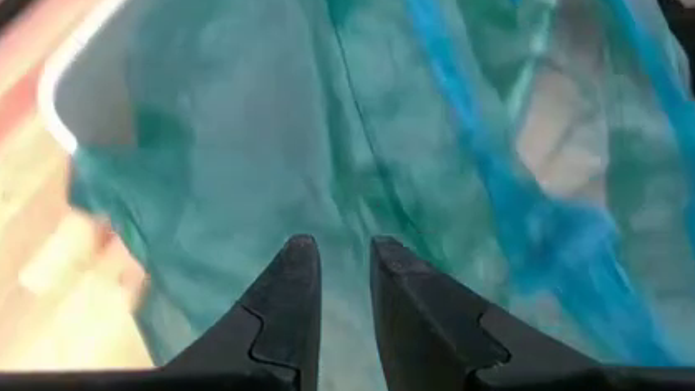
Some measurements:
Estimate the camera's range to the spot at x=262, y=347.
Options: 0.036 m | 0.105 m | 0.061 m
0.061 m
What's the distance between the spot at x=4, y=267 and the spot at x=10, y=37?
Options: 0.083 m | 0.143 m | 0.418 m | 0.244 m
0.244 m
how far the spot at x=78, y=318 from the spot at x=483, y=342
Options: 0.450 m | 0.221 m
0.450 m
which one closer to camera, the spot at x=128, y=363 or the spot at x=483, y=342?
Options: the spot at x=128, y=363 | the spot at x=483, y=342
the spot at x=483, y=342
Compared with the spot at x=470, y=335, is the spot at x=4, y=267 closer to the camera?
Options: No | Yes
No
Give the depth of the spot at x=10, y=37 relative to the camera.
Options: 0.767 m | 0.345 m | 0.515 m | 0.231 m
0.515 m
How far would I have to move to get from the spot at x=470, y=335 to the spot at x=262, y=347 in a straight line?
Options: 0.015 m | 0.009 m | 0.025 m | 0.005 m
0.025 m
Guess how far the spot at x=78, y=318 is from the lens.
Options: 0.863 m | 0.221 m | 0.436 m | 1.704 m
0.436 m
